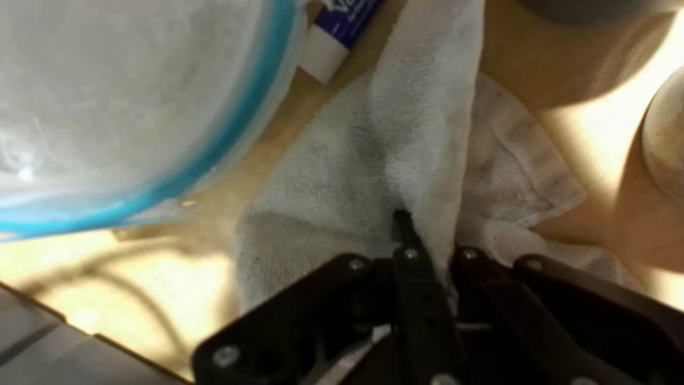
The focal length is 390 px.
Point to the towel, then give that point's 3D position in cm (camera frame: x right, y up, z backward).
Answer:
(422, 133), at (2.9, 2.3, -14.9)

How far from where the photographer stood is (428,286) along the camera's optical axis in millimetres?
102

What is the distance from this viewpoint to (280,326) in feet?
0.30

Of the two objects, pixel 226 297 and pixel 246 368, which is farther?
pixel 226 297

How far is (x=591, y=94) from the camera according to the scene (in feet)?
0.58

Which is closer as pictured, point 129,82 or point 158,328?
point 129,82

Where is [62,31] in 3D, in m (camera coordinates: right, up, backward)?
(-0.080, 0.046, -0.111)

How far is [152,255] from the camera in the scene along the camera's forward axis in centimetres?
20.5

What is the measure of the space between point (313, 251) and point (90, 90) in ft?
0.32

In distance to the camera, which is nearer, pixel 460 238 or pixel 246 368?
pixel 246 368

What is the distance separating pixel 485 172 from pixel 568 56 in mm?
61

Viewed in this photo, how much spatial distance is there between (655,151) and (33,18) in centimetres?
23.5

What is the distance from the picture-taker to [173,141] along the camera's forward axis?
4.36 inches

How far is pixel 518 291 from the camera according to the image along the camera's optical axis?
100 millimetres

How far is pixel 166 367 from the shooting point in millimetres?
219

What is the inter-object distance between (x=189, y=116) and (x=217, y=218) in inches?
3.80

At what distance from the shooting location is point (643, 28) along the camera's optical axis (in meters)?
0.17

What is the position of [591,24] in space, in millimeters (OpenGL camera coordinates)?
(106, 73, -169)
